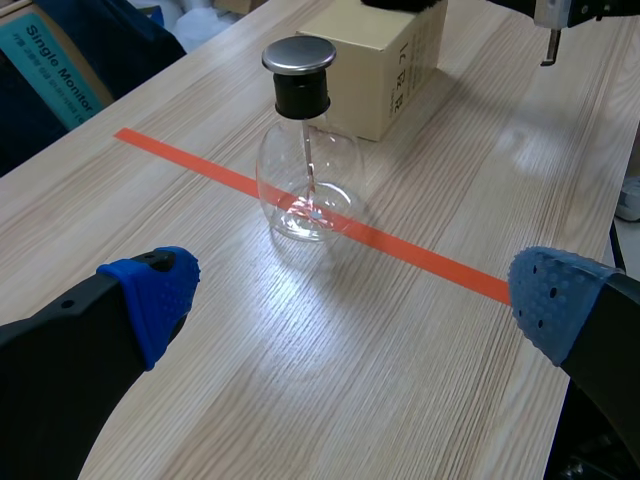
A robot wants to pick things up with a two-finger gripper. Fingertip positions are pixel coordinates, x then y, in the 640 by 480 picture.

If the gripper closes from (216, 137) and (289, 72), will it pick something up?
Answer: No

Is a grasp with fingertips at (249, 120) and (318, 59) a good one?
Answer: Yes

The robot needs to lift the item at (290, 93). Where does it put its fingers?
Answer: [[255, 105], [354, 91]]

